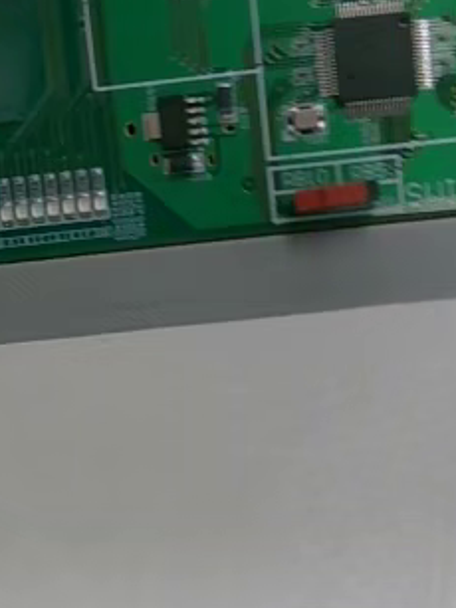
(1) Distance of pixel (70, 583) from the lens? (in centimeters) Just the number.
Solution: 24.7
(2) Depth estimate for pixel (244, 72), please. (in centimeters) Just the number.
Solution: 9.8
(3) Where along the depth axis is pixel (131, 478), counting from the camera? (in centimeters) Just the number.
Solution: 24.5
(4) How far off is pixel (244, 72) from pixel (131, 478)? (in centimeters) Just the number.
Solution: 17.2
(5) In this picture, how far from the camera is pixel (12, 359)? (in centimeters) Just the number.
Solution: 24.5
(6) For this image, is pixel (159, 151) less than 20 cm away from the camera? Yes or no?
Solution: yes
